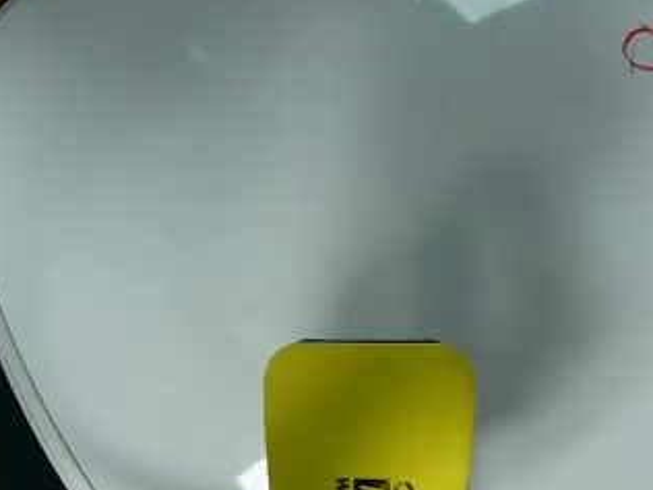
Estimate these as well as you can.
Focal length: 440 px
Operator: Quick sanity check: the spot at (647, 174) more than 7cm out from the camera?
Robot: Yes
Operator: What's the distance from my viewpoint to the spot at (492, 265) in centimeters?
Robot: 15.5cm
Operator: how far between the spot at (569, 251) and the spot at (618, 71)
(Unit: centimeters)
Robot: 9.6cm
Operator: Tell me if the spot at (306, 488) is farther away than the spot at (263, 315).
Robot: No
Operator: The spot at (569, 251) is how far from the camera in centimeters?
Robot: 15.1cm
Operator: Does the spot at (618, 71) fall at a range of less than 40cm from the camera?
Robot: Yes
Operator: How far is the spot at (263, 315) to the spot at (647, 174) in centimeters?
Robot: 17.4cm
